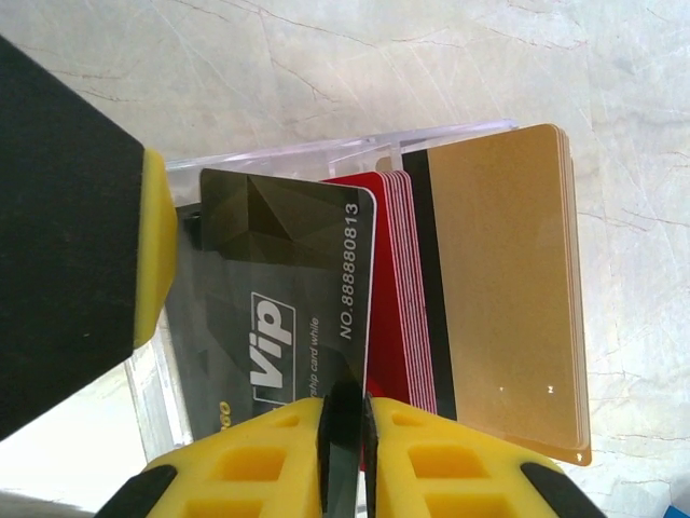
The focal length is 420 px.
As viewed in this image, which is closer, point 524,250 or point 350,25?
point 524,250

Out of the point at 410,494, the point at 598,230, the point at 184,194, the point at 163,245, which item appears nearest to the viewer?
the point at 410,494

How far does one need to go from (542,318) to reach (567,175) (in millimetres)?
35

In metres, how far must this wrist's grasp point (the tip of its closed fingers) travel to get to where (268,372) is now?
0.02

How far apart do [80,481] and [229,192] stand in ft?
0.40

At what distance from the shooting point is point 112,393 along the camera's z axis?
0.15 meters

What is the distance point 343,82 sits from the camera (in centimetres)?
16.2

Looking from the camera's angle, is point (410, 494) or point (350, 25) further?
point (350, 25)

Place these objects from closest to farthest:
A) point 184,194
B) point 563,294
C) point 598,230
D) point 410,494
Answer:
point 410,494 < point 563,294 < point 184,194 < point 598,230

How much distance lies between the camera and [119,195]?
0.221ft

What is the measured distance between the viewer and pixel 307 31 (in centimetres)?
15.6

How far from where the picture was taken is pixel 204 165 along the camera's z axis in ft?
0.49

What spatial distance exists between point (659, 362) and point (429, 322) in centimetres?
19.5

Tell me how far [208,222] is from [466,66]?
135 millimetres

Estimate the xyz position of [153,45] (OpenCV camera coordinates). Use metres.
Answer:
(-0.062, -0.072, 0.141)

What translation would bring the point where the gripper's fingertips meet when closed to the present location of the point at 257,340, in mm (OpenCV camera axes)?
(-21, -16, 8)

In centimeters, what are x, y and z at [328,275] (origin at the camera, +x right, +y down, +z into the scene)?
(-0.2, 0.3, 8.3)

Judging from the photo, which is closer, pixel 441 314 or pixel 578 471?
pixel 441 314

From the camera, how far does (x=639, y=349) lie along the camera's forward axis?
0.741ft

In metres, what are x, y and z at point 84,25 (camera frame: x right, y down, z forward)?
(-0.082, -0.075, 0.134)

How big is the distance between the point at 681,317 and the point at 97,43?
1.000 feet

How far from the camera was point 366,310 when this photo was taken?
0.260ft

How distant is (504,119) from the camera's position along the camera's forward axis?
18.7 centimetres

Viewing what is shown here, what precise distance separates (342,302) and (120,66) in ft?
0.38

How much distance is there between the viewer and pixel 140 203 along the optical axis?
0.233 feet

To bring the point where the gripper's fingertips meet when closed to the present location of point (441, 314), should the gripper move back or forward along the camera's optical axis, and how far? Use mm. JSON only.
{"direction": "forward", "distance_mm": 24}

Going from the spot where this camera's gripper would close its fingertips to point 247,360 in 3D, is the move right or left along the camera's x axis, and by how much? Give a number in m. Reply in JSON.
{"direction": "left", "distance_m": 0.024}
